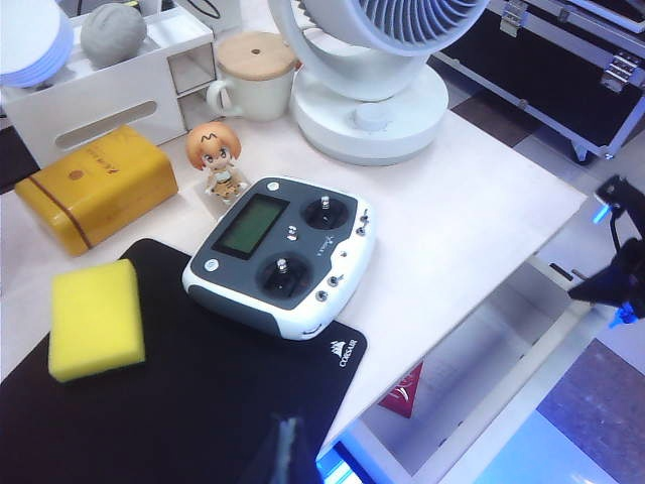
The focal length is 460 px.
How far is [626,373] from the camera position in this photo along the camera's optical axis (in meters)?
1.254

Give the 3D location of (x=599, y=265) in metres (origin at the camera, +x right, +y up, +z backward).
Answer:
(0.867, -0.072, -1.489)

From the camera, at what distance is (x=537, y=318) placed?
0.654 m

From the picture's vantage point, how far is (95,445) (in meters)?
0.372

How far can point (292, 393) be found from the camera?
405 mm

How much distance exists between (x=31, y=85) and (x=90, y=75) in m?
0.055

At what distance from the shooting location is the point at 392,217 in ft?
1.770

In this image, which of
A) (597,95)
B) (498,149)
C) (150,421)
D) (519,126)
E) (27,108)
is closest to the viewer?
(150,421)

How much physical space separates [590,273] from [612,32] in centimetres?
75.1

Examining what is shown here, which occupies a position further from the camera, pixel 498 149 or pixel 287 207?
pixel 498 149

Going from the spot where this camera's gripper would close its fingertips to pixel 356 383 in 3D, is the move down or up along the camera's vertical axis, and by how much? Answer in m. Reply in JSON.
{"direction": "down", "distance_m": 0.090}

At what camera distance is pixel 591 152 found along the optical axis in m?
1.816

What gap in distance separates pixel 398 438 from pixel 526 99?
1.607 meters

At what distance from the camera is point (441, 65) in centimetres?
213.8

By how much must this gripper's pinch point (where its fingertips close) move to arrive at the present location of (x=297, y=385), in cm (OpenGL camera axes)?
(-2.1, -8.9, -31.5)

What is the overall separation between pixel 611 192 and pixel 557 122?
57.34 inches

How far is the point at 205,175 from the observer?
1.861ft

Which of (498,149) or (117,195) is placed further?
(498,149)

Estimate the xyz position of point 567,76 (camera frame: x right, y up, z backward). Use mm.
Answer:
(824, 582, -1602)

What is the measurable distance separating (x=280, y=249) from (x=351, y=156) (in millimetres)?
195

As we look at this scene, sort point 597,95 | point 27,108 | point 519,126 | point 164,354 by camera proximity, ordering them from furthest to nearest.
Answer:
point 519,126, point 597,95, point 27,108, point 164,354

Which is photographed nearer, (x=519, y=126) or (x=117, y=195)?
(x=117, y=195)

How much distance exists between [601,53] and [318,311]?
153.9 cm

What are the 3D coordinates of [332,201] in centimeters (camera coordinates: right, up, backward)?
(0.1, 4.4, -47.7)

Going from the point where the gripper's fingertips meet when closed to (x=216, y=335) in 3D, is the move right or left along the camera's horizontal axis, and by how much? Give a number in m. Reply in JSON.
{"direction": "left", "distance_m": 0.100}

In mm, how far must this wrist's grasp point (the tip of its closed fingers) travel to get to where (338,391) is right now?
328

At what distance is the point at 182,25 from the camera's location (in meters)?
0.552
